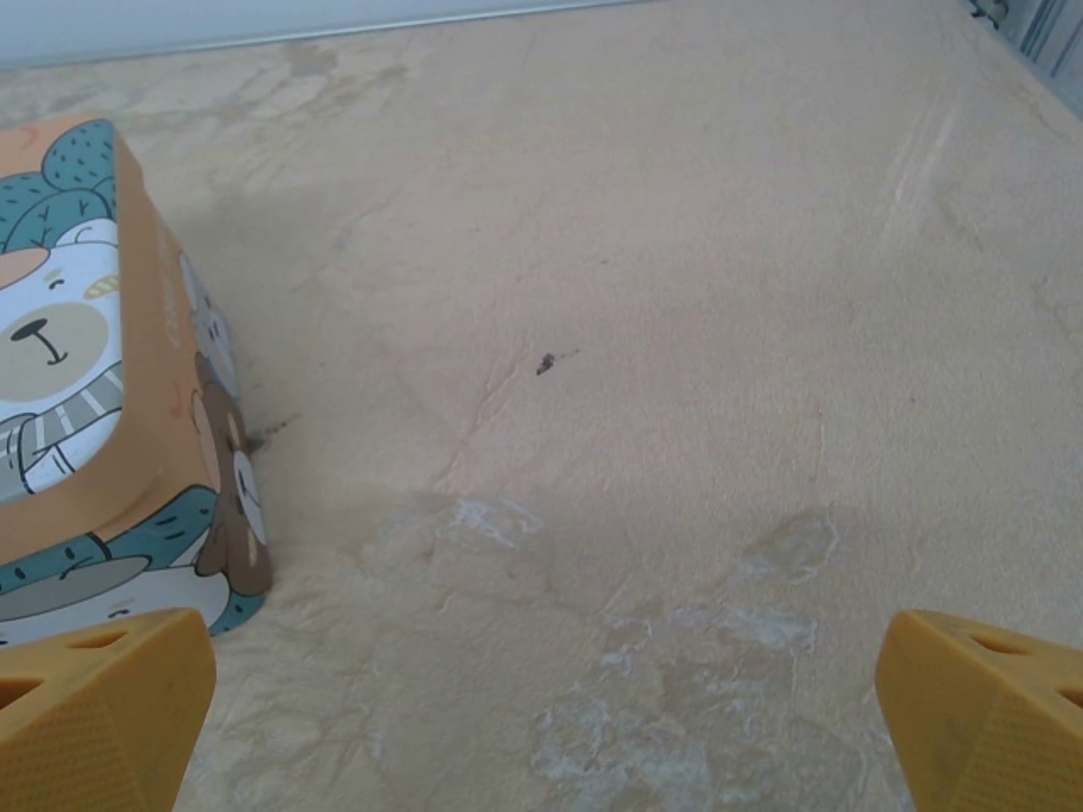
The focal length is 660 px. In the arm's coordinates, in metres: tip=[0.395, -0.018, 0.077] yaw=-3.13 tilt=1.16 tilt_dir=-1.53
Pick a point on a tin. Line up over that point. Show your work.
Tin: pixel (92, 371)
Where the gripper would land: (572, 753)
Offset right in the image ≈ -0.081 m
Offset up in the image ≈ 0.047 m
Image right, in the arm's axes = (cos(yaw), sin(yaw)) = (cos(-3.13), sin(-3.13)) = (-1.000, -0.012)
Image up, in the arm's axes = (-sin(yaw), cos(yaw)) = (0.012, -1.000)
Move = offset right · image right + offset up · image up = -0.081 · (-1.000, -0.012) + 0.047 · (0.012, -1.000) = (0.082, -0.046) m
Goal = tip + move = (0.395, -0.018) + (0.082, -0.046) = (0.477, -0.064) m
Distance to move = √(0.082² + (-0.046)²) = 0.094 m
Lined up before the move (within 0.02 m)? 0.094 ≥ 0.02, so no
